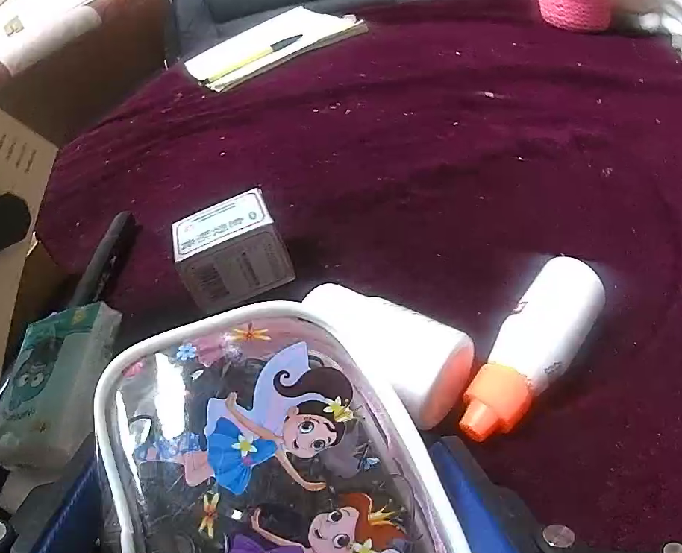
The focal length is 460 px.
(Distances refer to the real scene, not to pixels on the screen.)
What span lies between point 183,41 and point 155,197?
4.651 feet

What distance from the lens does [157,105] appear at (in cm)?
47.1

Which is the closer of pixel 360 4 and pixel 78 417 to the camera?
pixel 78 417

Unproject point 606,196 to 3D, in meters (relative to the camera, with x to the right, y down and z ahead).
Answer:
(0.136, -0.043, 0.203)

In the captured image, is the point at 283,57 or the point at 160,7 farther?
the point at 160,7

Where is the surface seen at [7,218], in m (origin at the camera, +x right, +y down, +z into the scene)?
(-0.112, -0.023, 0.126)

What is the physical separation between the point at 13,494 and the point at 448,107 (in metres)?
0.336

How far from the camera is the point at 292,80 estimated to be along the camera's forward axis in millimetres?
407

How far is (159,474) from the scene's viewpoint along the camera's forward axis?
8.8 cm

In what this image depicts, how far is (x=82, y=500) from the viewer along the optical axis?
7.7 cm

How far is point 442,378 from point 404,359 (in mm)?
12

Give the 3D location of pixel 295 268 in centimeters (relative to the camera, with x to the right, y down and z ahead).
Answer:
(-2.2, -0.4, 21.7)

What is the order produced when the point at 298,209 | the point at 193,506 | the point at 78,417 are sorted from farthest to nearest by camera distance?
1. the point at 298,209
2. the point at 78,417
3. the point at 193,506

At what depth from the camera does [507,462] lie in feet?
0.426

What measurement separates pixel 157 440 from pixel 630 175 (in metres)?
0.250

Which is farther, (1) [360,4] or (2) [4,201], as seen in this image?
(1) [360,4]

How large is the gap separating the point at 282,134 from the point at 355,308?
0.215m

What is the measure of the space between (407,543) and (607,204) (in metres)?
0.190

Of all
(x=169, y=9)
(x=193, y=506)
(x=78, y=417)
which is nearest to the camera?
(x=193, y=506)

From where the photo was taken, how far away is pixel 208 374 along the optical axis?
105 millimetres

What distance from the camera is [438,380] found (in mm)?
127

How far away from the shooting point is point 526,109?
0.905 ft

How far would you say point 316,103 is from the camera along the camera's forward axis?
13.79 inches
